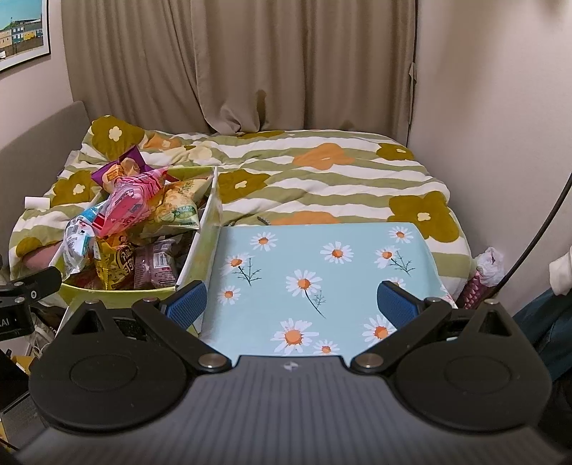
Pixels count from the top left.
[request] Camera distance of the daisy-print board at x=322, y=272? (Unit: mm)
[reply] About 457 millimeters
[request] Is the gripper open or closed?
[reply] The gripper is open, with its two blue-padded fingers apart.
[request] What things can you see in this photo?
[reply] There is a bin of snack bags, a light blue daisy-print surface, a bed with a floral cover, curtains, part of a framed picture and a black gripper with blue pads.
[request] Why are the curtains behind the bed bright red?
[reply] They aren't red; they're a brownish beige.
